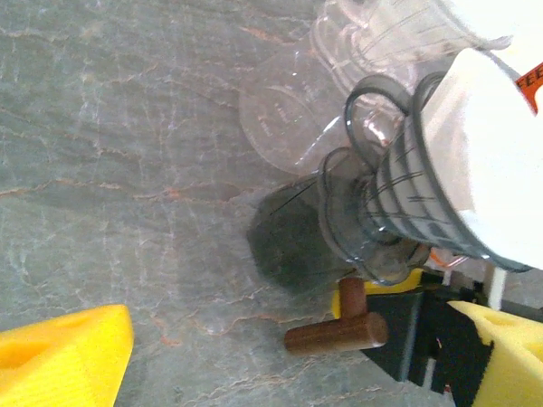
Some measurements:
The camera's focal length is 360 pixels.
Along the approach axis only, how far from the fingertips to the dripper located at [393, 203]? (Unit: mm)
87 millimetres.
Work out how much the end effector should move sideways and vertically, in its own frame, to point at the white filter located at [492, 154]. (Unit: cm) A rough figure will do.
Right 9 centimetres, then up 2 centimetres.
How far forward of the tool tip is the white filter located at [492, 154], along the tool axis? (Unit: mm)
72 millimetres.
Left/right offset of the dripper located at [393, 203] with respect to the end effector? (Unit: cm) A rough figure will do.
Right 5 centimetres.
